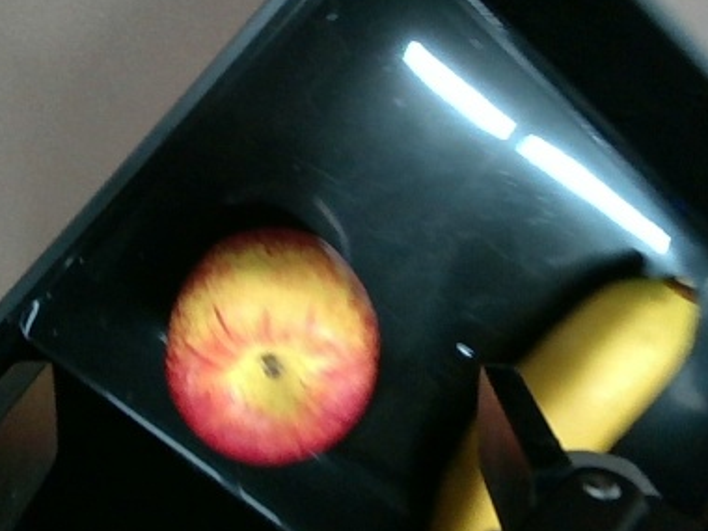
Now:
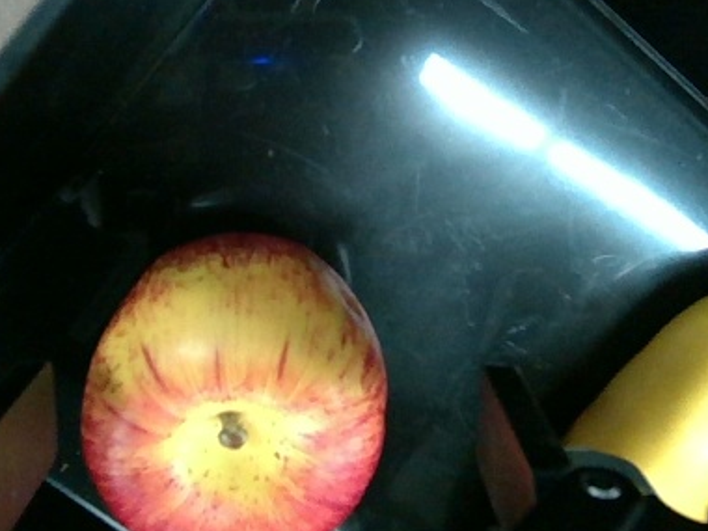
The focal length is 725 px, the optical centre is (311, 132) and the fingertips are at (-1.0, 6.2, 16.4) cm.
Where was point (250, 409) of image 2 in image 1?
[286, 353]
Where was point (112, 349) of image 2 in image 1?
[191, 308]
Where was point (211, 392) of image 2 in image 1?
[262, 340]
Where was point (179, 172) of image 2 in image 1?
[227, 177]
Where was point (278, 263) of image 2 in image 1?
[305, 252]
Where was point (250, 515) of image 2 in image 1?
[283, 424]
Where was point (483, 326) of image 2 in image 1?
[447, 299]
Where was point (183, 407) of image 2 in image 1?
[242, 349]
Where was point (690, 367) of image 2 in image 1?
[596, 336]
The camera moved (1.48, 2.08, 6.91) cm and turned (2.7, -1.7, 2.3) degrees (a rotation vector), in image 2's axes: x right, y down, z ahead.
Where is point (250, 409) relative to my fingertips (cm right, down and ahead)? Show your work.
In image 1: (286, 353)
Lens distortion: small
Without the rotation = (286, 353) rotated by (-2.7, 1.7, -2.3) degrees = (317, 391)
Parallax in x = 317 - 250 = 67 px
Pixels from centre = 317 - 311 = 6 px
Depth = (focal length * move right - pixels from centre * move ahead) / parallax = (725 * 1.48 - 6 * 6.91) / 67 = (1073 - 41.46) / 67 = 1031.54 / 67 = 15.4 cm
Right of the camera = (x - centre x) * depth / focal length = (250 - 311) * 15.4 / 725 = -1.3 cm
Down from the camera = (y - centre y) * depth / focal length = (409 - 132) * 15.4 / 725 = 5.9 cm
Offset = (right, down, depth) - fingertips = (-1.3, 5.9, 15.4) - (-1.0, 6.2, 16.4) = (-0.3, -0.3, -1.0) cm
Between the fingers? yes
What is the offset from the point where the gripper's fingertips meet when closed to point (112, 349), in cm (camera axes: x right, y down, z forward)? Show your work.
In image 1: (191, 308)
Lens distortion: small
Without the rotation = (191, 308) rotated by (-2.7, 1.7, -2.3) degrees = (219, 348)
Parallax in x = 219 - 112 = 107 px
Pixels from centre = 219 - 311 = -92 px
Depth = (focal length * move right - pixels from centre * move ahead) / parallax = (725 * 1.48 - (-92) * 6.91) / 107 = (1073 - (-635.72)) / 107 = 1708.72 / 107 = 16.0 cm
Right of the camera = (x - centre x) * depth / focal length = (112 - 311) * 16.0 / 725 = -4.4 cm
Down from the camera = (y - centre y) * depth / focal length = (349 - 132) * 16.0 / 725 = 4.8 cm
Offset = (right, down, depth) - fingertips = (-4.4, 4.8, 16.0) - (-1.0, 6.2, 16.4) = (-3.4, -1.4, -0.4) cm
Between the fingers? maybe
